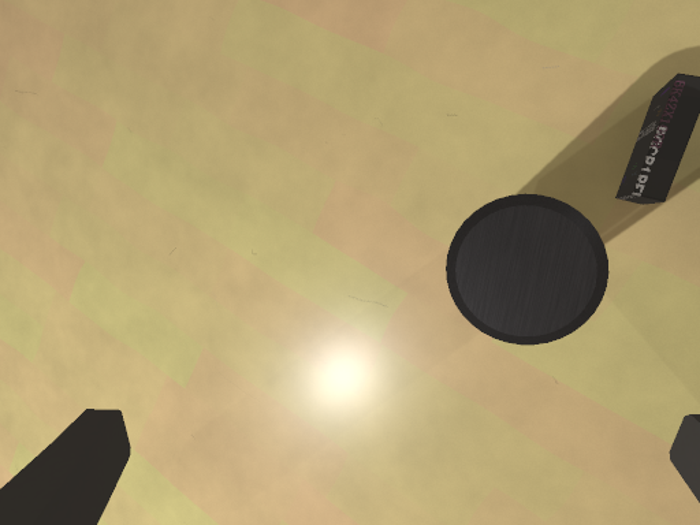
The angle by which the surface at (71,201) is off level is 0°.
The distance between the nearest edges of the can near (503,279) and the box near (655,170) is 3.1 centimetres.
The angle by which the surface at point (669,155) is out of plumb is 90°.
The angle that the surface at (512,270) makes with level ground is 0°.
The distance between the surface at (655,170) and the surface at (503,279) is 11.9 centimetres.
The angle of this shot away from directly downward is 21°.
